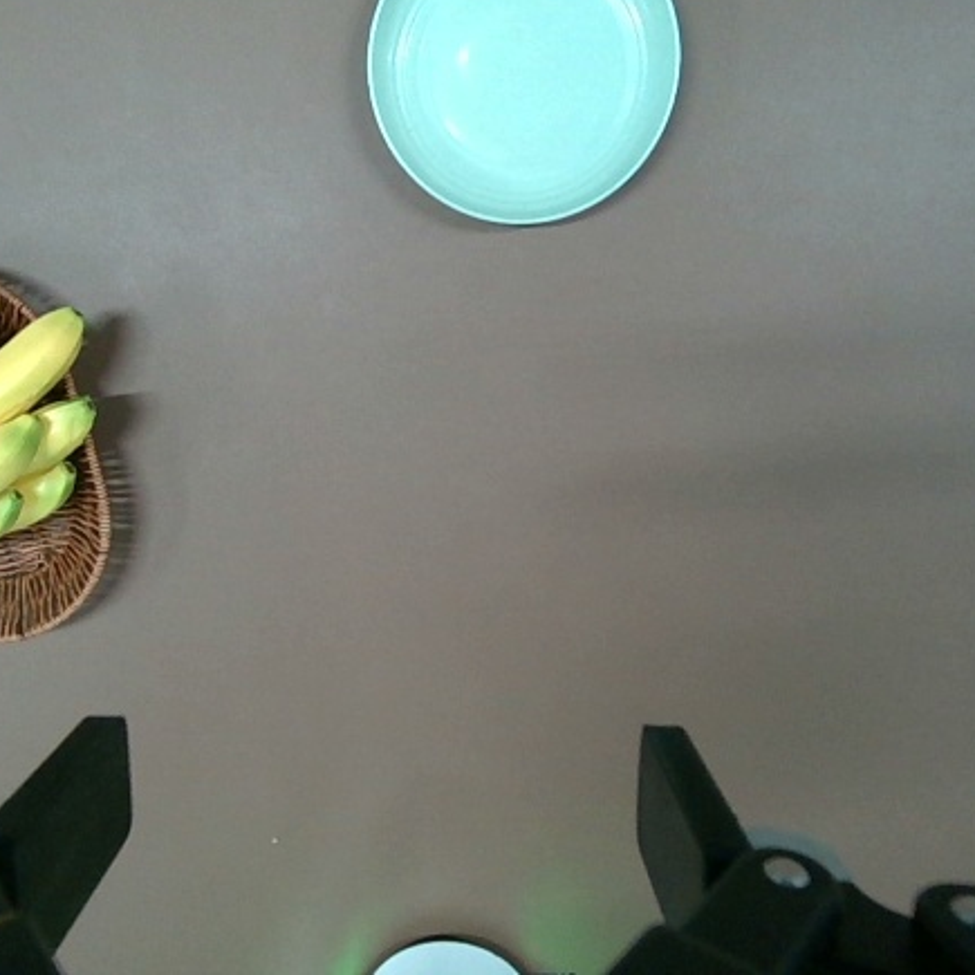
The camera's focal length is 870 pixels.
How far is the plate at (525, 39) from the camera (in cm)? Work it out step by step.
Physical span: about 19.9 cm
Opposite edges: (368, 61), (680, 61)
Span in pixels = 680 - 368 = 312 px
Depth = focal length * physical span / span in pixels = 870 * 19.9 / 312 = 55.5 cm
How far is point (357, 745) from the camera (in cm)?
68.3
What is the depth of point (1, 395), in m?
0.556
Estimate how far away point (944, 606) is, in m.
0.639
